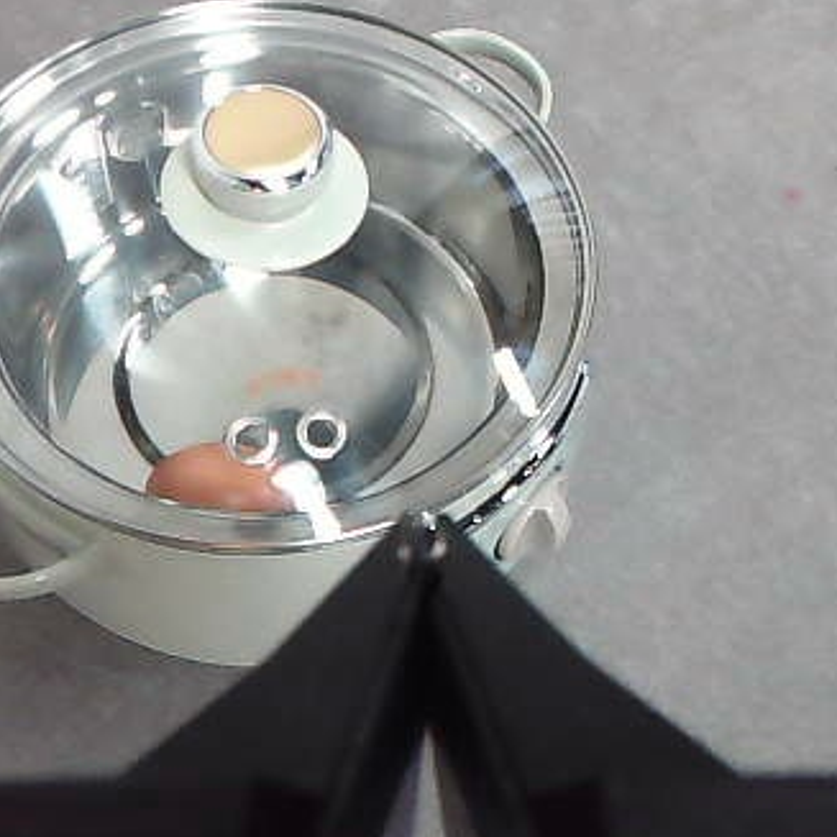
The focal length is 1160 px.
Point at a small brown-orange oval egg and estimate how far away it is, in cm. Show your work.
Pixel: (203, 477)
Opposite edges: (153, 470), (273, 481)
Size in pixels = sqrt((273 - 153)**2 + (481 - 470)**2) = 121 px
Actual size ~ 4.5 cm
Distance from the camera = focal length * actual size / size in pixels = 1160 * 4.5 / 121 = 43.1 cm
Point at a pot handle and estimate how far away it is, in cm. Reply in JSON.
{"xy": [3, 587], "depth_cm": 36.4}
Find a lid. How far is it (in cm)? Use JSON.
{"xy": [254, 259], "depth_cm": 37.6}
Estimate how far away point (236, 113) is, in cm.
37.9
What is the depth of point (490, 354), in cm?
50.6
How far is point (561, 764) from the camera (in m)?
0.079
